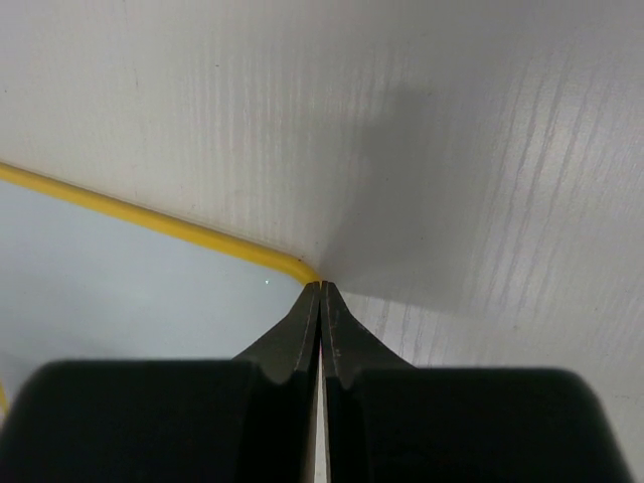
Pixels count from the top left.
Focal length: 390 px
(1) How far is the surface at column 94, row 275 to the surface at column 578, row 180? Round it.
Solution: 8 in
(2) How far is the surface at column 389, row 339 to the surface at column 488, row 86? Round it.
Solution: 4 in
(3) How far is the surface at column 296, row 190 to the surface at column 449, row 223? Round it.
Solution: 2 in
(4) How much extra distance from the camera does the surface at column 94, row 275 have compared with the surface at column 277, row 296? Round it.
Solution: 1 in
